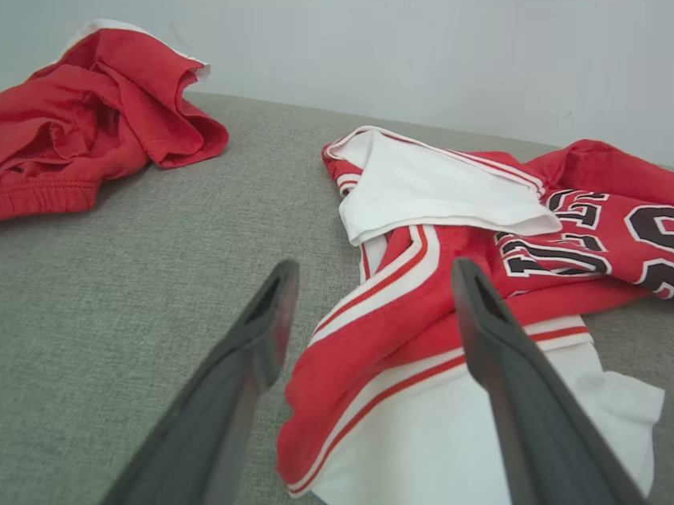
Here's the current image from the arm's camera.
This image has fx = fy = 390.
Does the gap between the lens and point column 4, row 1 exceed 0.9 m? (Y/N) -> N.
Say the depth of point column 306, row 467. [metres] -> About 0.13 m.
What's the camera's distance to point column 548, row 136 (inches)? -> About 22 in.
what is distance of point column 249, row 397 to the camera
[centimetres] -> About 8 cm.
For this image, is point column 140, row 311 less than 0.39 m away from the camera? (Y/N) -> Y.
